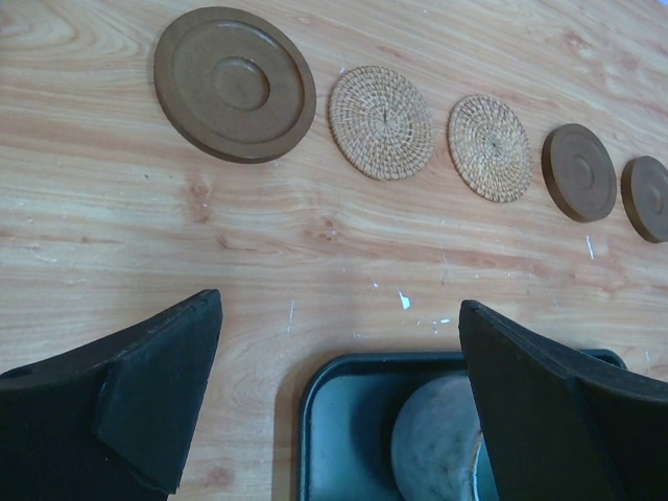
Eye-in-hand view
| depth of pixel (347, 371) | 0.275m. |
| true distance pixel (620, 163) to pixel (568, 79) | 0.121m. |
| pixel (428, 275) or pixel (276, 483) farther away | Pixel (428, 275). |
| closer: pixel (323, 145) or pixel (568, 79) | Pixel (323, 145). |
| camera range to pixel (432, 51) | 0.377m. |
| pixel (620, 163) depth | 0.490m. |
